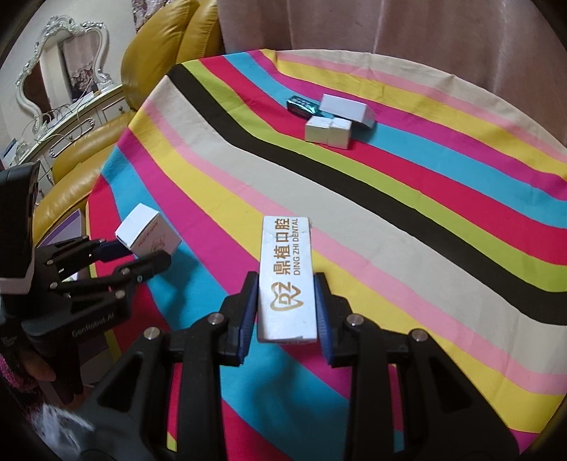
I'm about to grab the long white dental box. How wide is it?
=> Probably around 1.2 in.
